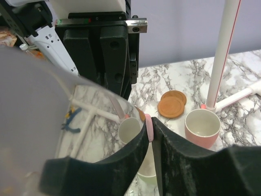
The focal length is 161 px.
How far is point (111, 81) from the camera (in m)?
0.155
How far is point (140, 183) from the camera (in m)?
0.421
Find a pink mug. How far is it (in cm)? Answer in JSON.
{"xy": [202, 128], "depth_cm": 45.1}
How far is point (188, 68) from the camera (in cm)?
67.5
